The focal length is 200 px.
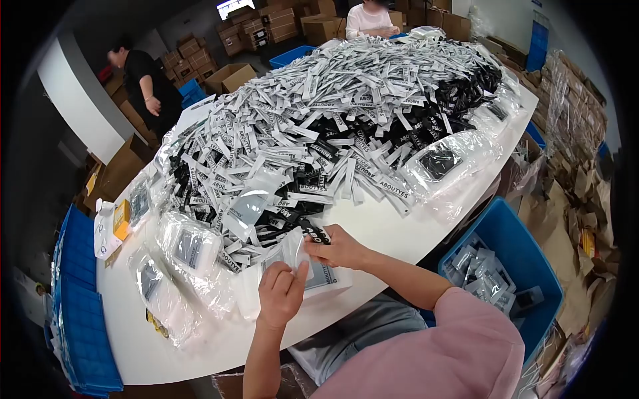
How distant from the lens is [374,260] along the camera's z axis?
1.074ft

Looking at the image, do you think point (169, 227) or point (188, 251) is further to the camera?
point (169, 227)

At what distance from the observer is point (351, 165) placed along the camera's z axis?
0.578 m

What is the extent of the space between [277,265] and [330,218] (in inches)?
9.79

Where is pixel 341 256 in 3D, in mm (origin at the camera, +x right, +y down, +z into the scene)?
(40, 90, 308)

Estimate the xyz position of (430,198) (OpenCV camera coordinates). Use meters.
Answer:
(0.286, 0.000, 0.456)

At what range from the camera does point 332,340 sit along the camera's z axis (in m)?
0.486

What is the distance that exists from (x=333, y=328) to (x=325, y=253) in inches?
14.48

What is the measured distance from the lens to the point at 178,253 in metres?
0.462

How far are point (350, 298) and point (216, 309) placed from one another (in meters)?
0.332

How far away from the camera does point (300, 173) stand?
0.569 meters

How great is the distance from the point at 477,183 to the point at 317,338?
2.119 feet

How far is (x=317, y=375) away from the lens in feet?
1.373

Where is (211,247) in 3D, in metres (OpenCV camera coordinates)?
(-0.263, 0.123, 0.457)

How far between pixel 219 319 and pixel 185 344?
15.7 centimetres

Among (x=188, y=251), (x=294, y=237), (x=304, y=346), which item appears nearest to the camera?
(x=294, y=237)

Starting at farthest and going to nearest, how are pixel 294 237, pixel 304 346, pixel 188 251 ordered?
pixel 304 346 > pixel 188 251 > pixel 294 237

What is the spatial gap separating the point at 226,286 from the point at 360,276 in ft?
1.101

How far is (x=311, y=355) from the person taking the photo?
457 millimetres

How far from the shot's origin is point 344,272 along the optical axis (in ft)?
1.481

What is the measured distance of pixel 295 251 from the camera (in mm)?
354

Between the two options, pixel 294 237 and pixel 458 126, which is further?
pixel 458 126

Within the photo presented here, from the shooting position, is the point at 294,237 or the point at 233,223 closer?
the point at 294,237
